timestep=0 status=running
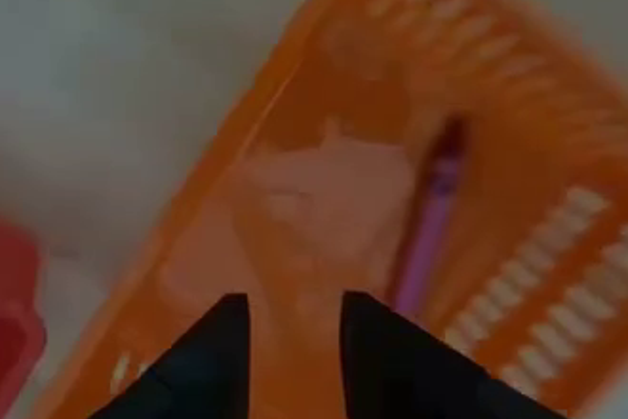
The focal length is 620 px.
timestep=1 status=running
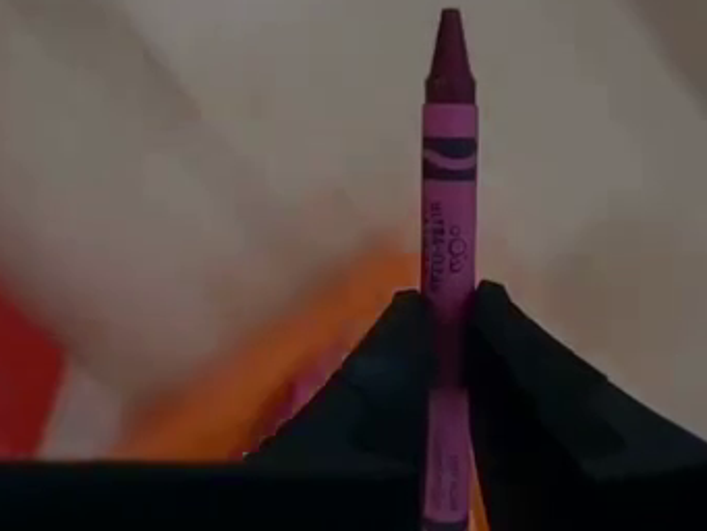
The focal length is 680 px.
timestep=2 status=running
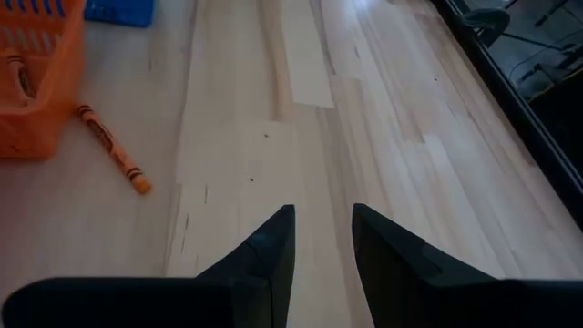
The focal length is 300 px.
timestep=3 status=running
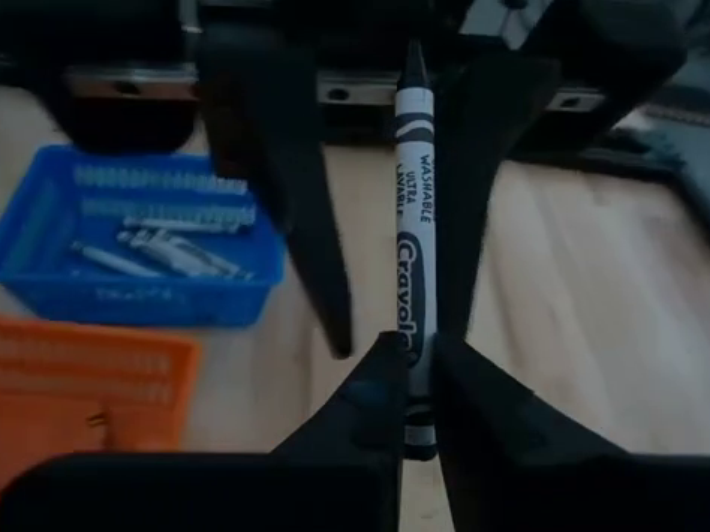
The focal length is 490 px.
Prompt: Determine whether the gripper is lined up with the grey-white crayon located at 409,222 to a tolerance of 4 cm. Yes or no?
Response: Yes

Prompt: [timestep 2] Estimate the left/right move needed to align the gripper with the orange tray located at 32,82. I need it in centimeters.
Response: 19.1 left

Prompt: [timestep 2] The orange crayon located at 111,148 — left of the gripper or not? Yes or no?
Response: Yes

